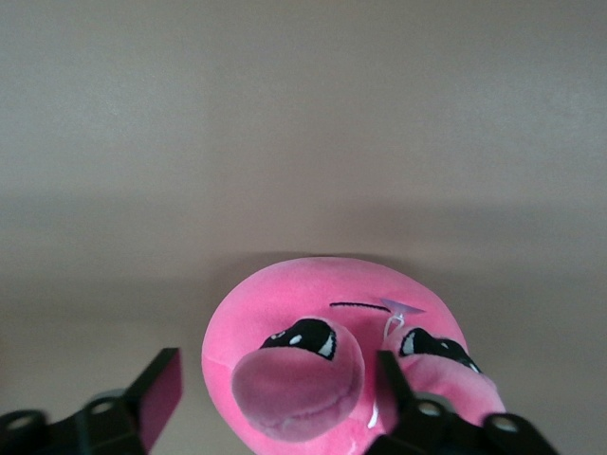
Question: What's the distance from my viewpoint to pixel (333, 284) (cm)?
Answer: Approx. 21.8 cm.

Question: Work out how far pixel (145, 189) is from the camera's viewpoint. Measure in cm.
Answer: Approx. 30.5 cm.

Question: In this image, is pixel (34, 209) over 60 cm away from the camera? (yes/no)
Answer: No.

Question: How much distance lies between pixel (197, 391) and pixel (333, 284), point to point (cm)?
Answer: Approx. 20.9 cm.

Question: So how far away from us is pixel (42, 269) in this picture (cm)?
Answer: Approx. 32.0 cm.

